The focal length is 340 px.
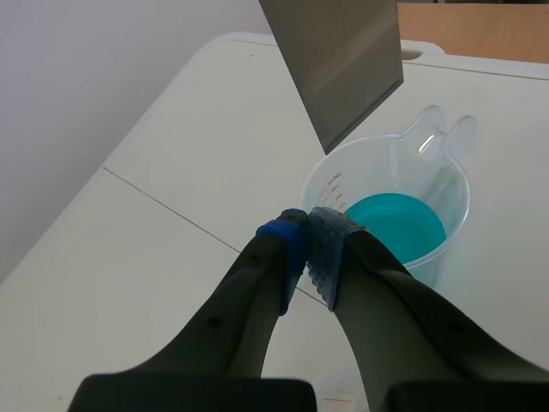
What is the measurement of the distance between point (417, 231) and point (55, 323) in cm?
37.3

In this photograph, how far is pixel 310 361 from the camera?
0.246 m

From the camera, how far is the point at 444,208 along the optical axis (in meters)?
0.221

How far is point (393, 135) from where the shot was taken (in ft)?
0.716

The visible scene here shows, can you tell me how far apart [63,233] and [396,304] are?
46.4 cm

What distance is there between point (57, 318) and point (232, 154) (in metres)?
0.260

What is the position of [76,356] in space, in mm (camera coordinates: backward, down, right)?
(-326, 141, -196)

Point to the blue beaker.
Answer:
(393,210)

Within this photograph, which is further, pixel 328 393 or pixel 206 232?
pixel 206 232

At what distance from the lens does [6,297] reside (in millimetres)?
407

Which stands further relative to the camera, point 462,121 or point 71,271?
point 71,271

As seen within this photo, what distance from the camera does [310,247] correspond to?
0.409ft

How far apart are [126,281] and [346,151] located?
0.263 meters

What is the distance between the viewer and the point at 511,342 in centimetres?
20.7

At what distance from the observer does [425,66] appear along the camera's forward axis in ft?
1.116

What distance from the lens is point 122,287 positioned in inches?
13.70

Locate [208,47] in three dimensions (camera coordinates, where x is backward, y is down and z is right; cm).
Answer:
(-51.9, -25.6, -10.7)

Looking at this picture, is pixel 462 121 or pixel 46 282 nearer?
pixel 462 121

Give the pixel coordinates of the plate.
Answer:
(339, 60)
